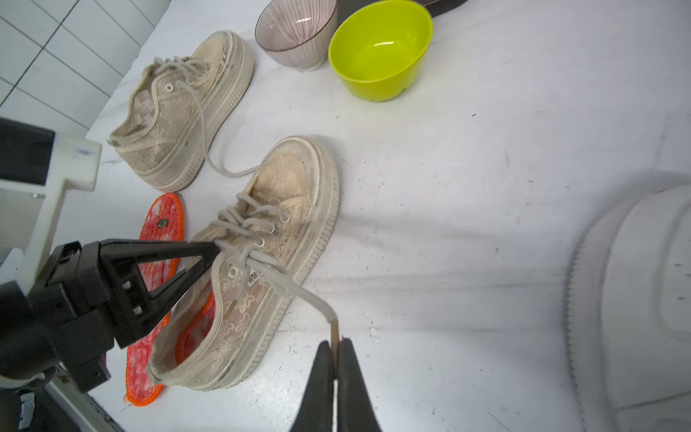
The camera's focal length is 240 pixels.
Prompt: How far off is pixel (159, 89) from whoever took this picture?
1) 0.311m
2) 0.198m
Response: 1

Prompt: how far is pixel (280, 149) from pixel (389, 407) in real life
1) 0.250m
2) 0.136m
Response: 1

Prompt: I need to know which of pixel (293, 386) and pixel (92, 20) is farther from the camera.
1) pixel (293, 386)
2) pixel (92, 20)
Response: 2

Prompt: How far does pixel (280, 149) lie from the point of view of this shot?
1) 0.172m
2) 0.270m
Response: 2

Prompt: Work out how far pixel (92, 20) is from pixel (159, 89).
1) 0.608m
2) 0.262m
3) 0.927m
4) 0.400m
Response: 4

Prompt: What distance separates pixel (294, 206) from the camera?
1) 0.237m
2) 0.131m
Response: 1

